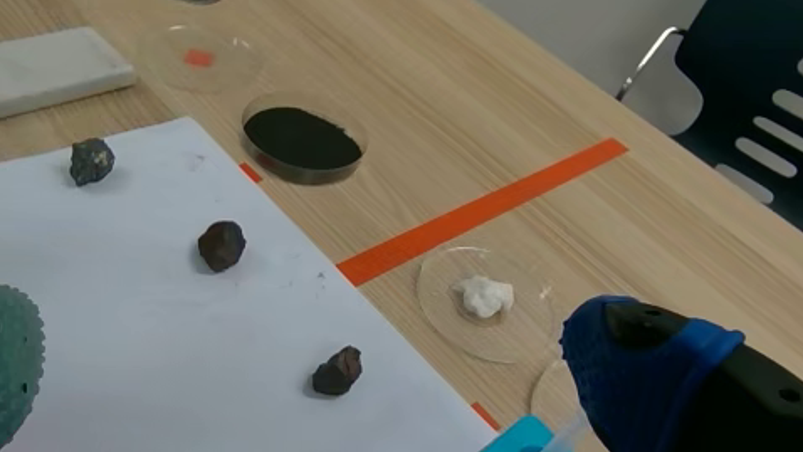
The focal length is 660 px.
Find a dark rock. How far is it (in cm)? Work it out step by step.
Position in the image: (335, 377)
Edges: (321, 393), (357, 348)
Size in pixels = √((357 - 321)² + (393 - 348)²) = 58 px
True size ≈ 2.9 cm
Depth = focal length · true size / size in pixels = 660 · 2.9 / 58 = 33.0 cm
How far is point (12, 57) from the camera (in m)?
0.43
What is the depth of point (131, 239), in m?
0.37
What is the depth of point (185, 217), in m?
0.39
